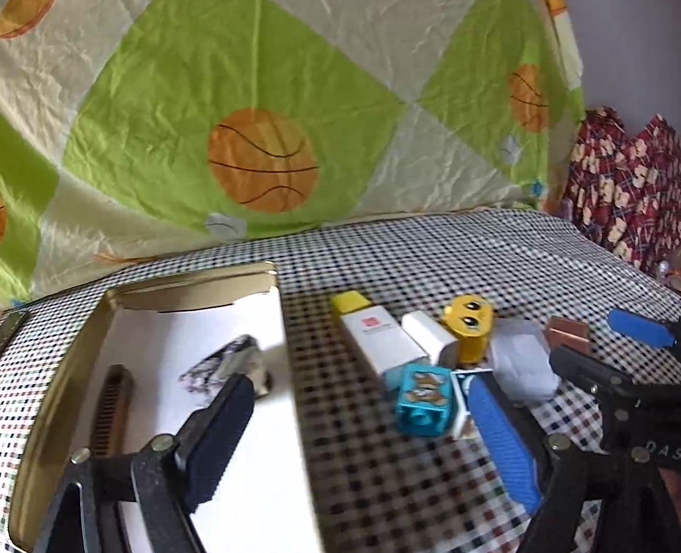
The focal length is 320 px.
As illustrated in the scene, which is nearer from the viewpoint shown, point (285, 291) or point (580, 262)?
point (285, 291)

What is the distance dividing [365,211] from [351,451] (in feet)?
1.302

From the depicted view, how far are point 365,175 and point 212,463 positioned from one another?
45.8cm

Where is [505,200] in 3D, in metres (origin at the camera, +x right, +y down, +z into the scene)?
(0.346, -0.165, 0.589)

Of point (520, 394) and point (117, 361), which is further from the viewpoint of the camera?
point (117, 361)

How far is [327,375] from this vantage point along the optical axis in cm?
24.1

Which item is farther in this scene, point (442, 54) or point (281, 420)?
point (442, 54)

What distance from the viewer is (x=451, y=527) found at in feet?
0.408

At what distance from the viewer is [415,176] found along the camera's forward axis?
0.505 m

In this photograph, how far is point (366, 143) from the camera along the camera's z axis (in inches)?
17.72

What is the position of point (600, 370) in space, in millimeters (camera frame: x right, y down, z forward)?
(128, 45, 111)

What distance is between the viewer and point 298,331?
29.2 centimetres

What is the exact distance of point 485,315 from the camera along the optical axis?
0.819 feet

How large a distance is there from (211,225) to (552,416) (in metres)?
0.473

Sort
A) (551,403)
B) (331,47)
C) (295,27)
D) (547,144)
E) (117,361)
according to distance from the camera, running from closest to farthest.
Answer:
(551,403), (117,361), (295,27), (331,47), (547,144)

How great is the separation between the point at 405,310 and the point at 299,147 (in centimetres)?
27.1

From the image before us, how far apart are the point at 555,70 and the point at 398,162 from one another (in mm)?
512

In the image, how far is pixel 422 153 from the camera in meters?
0.489

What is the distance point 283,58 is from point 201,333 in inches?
14.22

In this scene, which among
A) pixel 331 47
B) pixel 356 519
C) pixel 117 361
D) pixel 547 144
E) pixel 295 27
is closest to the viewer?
pixel 356 519

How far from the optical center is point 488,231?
0.495 m

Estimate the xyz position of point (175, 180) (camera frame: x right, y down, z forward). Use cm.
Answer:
(-22.8, -13.4, 37.8)

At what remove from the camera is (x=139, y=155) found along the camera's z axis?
34.0cm
